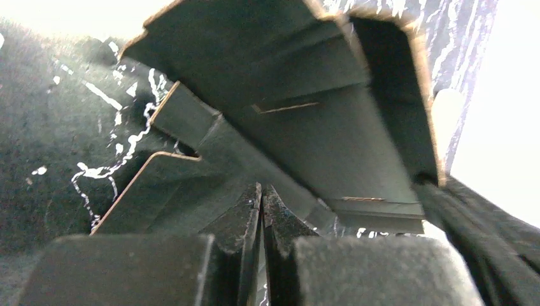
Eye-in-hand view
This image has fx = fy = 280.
**Question:** What's the depth to the surface at x=336, y=18 in cm? Round it. Digits only.
**Answer:** 8

**Question:** What's the depth to the surface at x=384, y=39 in cm? Round it. Digits only.
**Answer:** 8

**Question:** What's the depth to the surface at x=428, y=48 in cm? Round it. Digits only.
**Answer:** 35

**Question:** What's the depth to the surface at x=327, y=270 in cm? Round it. Digits only.
**Answer:** 3

**Question:** What's the depth to the surface at x=499, y=39 in cm? Round it. Digits only.
**Answer:** 54

**Question:** What's the depth to the surface at x=212, y=183 in cm? Round it. Digits only.
**Answer:** 17

